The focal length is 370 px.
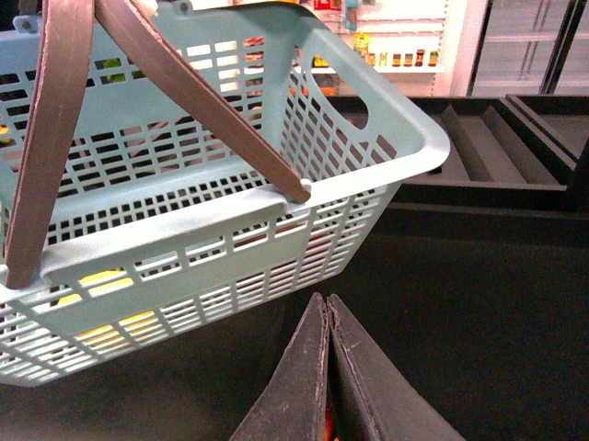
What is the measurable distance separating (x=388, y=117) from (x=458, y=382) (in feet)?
1.340

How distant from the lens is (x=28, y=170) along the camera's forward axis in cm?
13.3

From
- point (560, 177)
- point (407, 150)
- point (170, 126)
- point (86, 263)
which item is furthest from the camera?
point (560, 177)

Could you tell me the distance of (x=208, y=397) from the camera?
1.609 feet

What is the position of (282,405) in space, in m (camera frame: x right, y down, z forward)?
(-0.002, 0.031, 0.062)

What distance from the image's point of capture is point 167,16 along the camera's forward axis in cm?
36.2

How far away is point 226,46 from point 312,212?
0.879 ft

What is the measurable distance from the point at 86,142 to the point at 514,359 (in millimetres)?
640

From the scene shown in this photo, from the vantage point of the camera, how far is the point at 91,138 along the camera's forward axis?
0.408 meters

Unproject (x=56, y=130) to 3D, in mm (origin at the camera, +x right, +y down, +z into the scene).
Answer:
(-85, -34, 130)

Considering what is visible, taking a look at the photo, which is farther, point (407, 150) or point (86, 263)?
point (407, 150)

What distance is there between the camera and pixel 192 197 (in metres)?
0.463

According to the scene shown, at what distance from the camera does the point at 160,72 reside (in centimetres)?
13.0

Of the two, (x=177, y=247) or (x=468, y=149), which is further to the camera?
(x=468, y=149)

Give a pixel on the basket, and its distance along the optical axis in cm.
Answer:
(386, 120), 29.1 cm

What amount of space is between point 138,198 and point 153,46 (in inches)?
14.13

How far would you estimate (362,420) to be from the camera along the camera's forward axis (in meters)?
0.065

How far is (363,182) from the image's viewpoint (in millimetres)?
221
